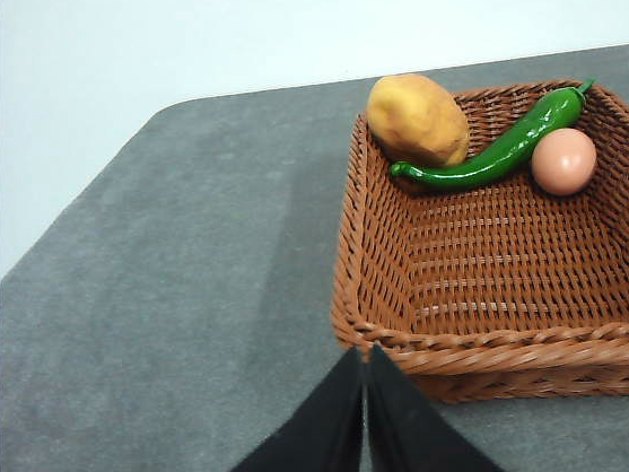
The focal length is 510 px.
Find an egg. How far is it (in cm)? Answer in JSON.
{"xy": [564, 158], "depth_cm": 34.7}
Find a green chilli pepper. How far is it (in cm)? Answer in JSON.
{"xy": [556, 110], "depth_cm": 38.4}
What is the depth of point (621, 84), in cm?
57.3
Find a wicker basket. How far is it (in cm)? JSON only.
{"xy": [504, 288], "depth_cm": 29.8}
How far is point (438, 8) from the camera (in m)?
0.660
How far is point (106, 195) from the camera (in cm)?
48.8
